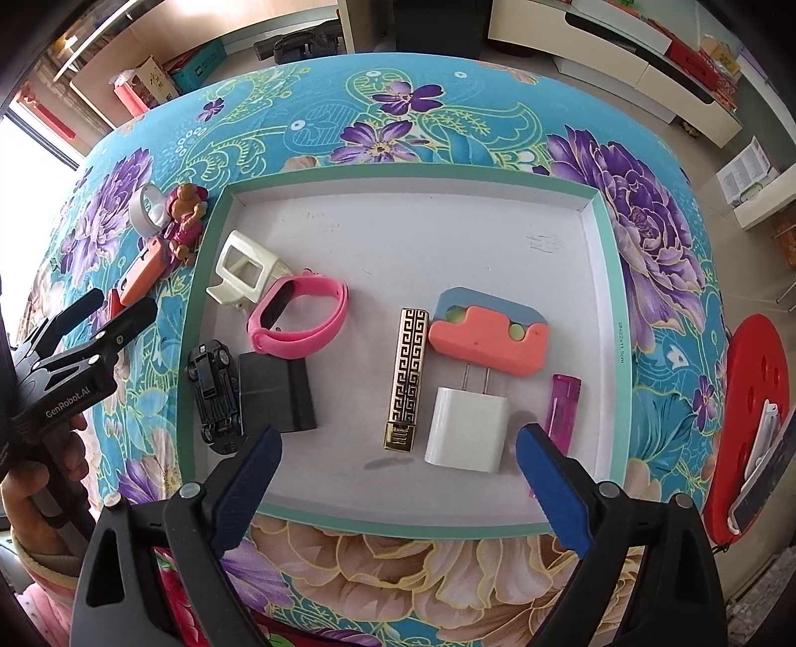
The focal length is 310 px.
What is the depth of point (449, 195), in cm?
20.6
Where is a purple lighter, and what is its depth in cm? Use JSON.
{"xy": [562, 403], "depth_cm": 16.8}
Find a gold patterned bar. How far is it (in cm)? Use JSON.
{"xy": [408, 378], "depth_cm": 16.7}
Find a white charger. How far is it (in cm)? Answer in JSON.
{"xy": [468, 433], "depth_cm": 15.4}
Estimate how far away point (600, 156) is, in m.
0.202
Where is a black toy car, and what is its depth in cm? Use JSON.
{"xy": [214, 393], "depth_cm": 17.1}
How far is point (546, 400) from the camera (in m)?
0.178
